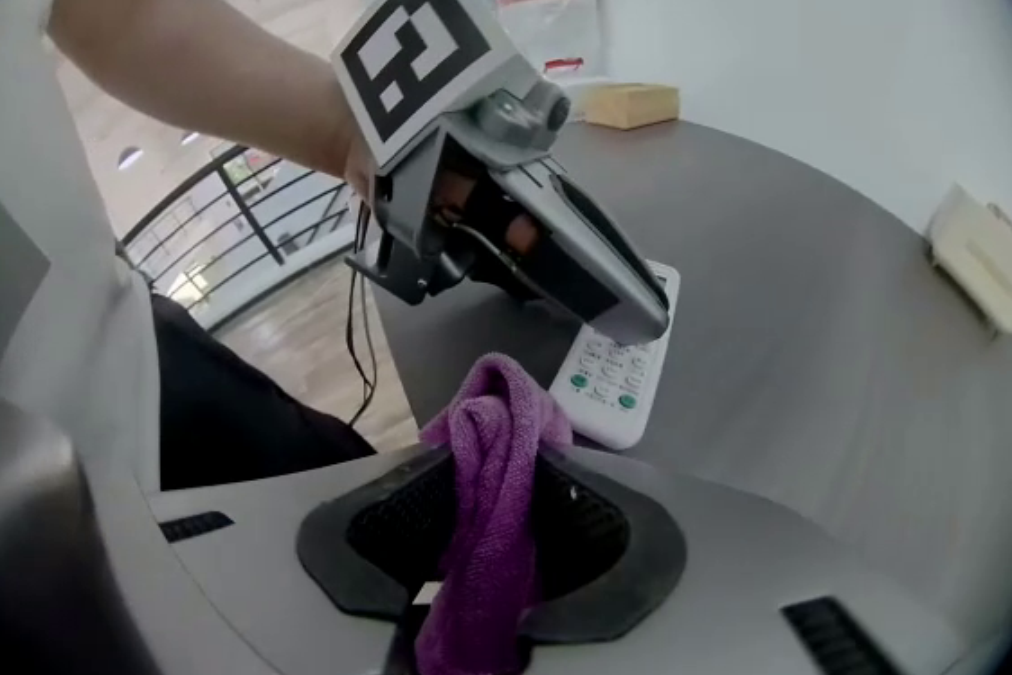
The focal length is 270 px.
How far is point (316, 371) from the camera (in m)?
1.36
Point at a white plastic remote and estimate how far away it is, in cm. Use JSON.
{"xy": [607, 382], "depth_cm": 13.9}
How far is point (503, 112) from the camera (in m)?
0.09
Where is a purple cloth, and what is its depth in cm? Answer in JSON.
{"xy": [499, 416], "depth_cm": 9.6}
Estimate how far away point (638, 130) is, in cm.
46.6
